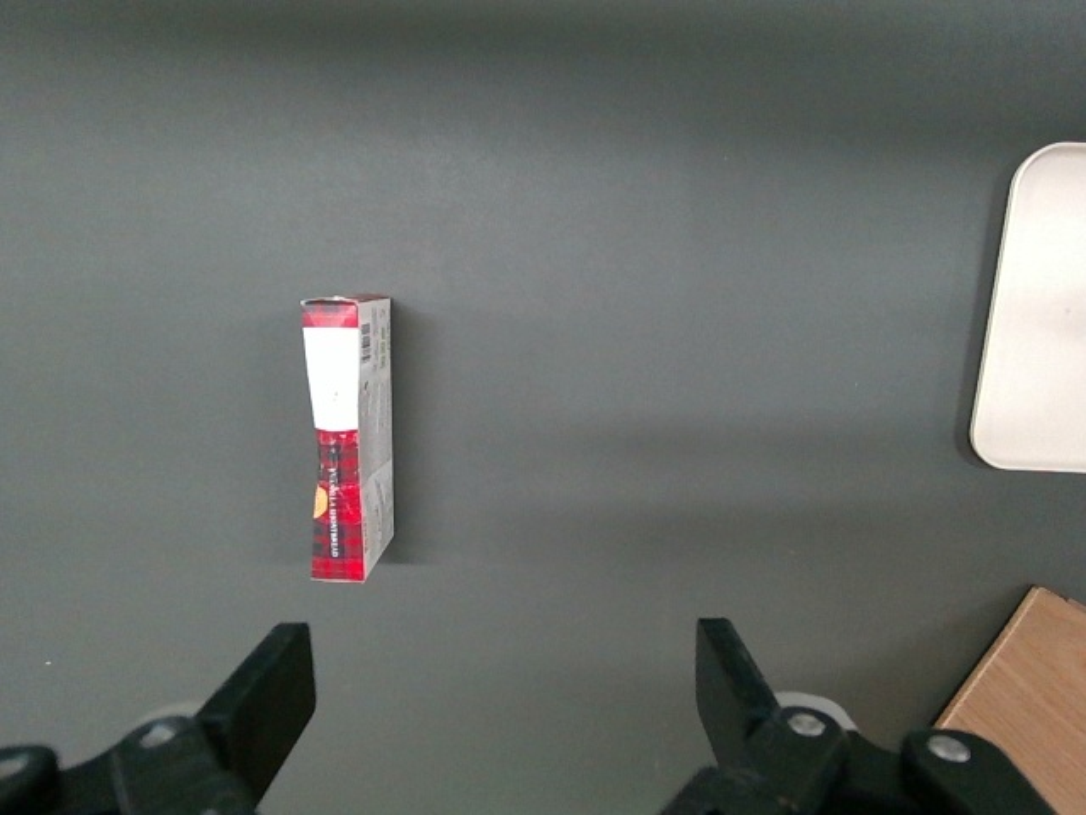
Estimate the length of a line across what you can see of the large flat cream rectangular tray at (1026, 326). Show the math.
True size ≈ 24.9 cm
Opposite edges: (1026, 160), (1026, 471)
Apparent size = 471 - 160 = 311 px
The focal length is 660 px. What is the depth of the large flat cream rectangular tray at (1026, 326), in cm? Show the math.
Depth = focal length · true size / apparent size = 660 · 24.9 / 311 = 52.8 cm
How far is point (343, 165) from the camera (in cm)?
50.0
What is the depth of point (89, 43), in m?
0.481
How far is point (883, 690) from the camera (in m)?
0.592
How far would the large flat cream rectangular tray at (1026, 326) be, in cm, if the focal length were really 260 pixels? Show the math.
Depth = focal length · true size / apparent size = 260 · 24.9 / 311 = 20.8 cm
